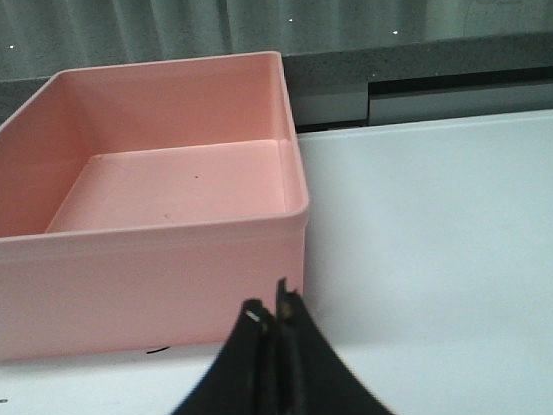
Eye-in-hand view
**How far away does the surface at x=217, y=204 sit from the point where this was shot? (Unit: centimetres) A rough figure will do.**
I'd say 46 cm.

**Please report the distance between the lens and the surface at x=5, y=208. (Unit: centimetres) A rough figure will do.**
The surface at x=5, y=208 sits about 38 cm away.

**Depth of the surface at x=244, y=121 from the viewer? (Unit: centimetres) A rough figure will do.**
Looks like 55 cm.

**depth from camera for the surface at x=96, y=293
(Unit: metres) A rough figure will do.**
0.29 m or so.

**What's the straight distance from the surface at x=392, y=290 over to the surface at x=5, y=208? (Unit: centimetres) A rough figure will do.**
I get 30 cm.

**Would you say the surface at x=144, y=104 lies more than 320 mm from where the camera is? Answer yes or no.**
yes

